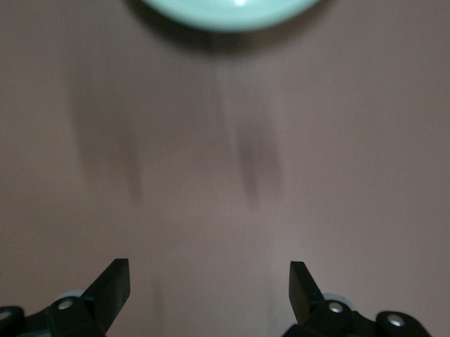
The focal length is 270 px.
So how far away from us is the round pale green plate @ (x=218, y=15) in this picture?
0.196 metres.
how much do we translate the arm in the plane at right angles to the fingers to target the round pale green plate
0.004 metres to the right, then 0.172 metres up.
